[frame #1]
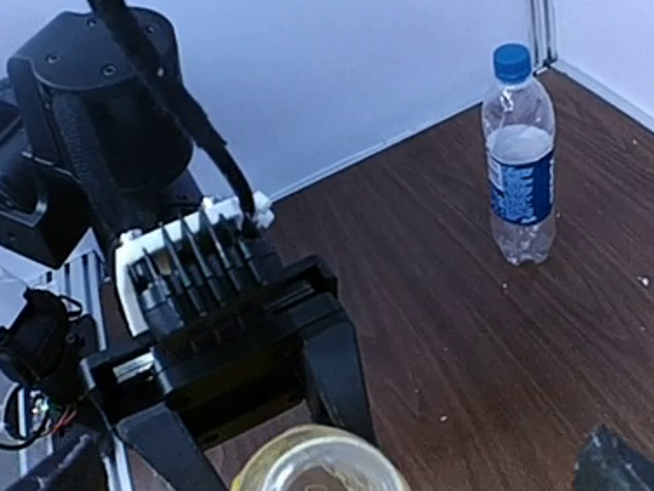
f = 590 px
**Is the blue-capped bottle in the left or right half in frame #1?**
right

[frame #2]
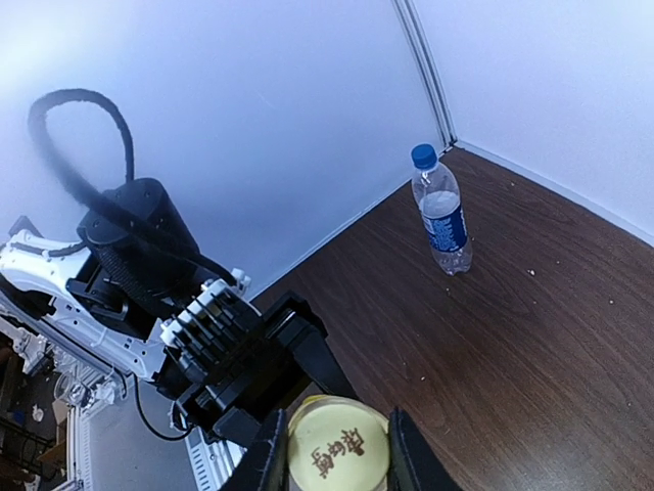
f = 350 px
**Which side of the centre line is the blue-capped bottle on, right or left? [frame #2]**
right

